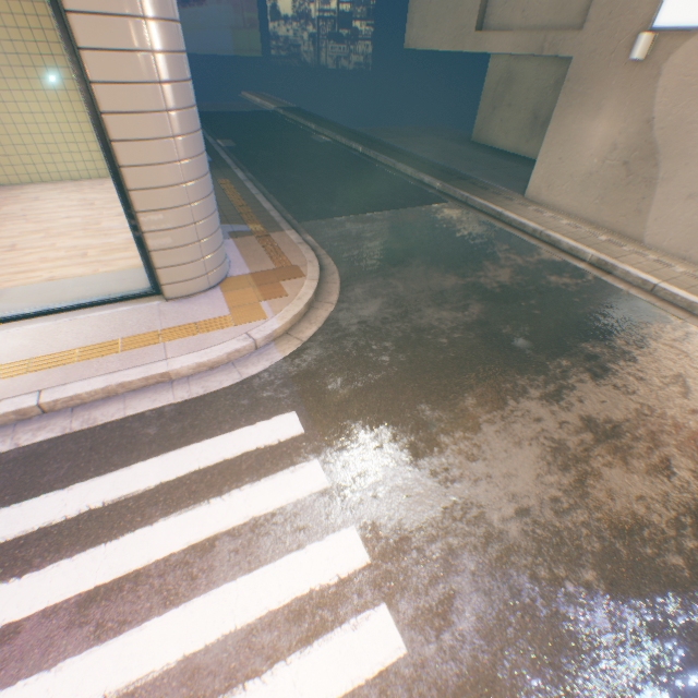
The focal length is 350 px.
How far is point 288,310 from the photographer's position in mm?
5570

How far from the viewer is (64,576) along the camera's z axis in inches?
114

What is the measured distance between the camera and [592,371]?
5.09m

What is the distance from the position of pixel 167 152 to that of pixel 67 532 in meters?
4.39

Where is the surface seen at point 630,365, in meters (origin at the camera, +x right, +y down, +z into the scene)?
(4.21, 0.25, 5.21)

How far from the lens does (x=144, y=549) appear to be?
121 inches

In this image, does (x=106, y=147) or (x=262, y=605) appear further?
(x=106, y=147)

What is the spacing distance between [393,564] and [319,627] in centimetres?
76

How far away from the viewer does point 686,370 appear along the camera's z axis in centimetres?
519

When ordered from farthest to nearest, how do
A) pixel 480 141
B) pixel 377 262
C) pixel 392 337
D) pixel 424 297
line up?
pixel 480 141
pixel 377 262
pixel 424 297
pixel 392 337

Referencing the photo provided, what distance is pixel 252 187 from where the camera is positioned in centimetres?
1031

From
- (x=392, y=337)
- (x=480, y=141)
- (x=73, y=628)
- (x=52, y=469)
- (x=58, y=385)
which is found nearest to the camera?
(x=73, y=628)

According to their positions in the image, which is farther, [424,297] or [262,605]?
[424,297]

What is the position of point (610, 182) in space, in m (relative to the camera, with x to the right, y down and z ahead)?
(6.33, -4.03, 8.45)

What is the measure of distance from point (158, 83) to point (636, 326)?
7.91 meters

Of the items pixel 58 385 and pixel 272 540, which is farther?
pixel 58 385

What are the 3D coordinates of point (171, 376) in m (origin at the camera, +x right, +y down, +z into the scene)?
(-2.30, 0.36, 4.53)

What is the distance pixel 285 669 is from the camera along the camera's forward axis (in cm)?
252

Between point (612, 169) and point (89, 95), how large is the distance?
33.9ft

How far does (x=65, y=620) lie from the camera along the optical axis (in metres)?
2.68

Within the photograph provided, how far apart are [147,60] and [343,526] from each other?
17.8ft

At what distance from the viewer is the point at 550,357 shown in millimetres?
5289

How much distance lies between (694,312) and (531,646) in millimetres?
6758
